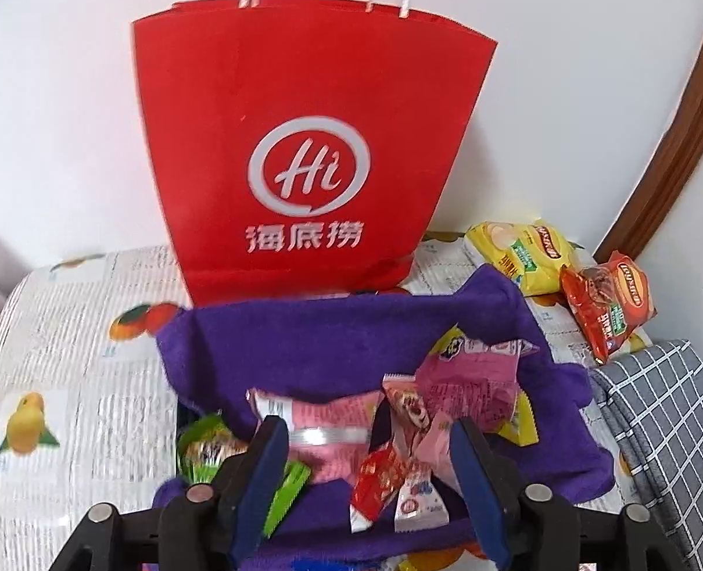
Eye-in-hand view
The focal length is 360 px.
Camera-to-spot at (231, 484) range? 7.5 cm
is the spot at (521, 74) further away than 21 cm from cam
(Y/N) Y
please estimate depth for the spot at (507, 414) 24.2 cm
I'm checking: the spot at (86, 451) further than 51 cm from the camera? (Y/N) N
How much distance separates the camera from the spot at (154, 285)? 35.0 cm
